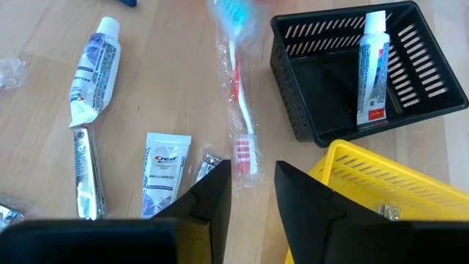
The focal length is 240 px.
what move, relative to the hand itself, reaches the white tube located at <373, 66>
Roughly is fine.
=> Right 12 cm, up 3 cm and forward 13 cm.
What is the fingertip distance to the wrapped red toothbrush located at <242, 117>? Roughly is fine.
=> 12 cm.
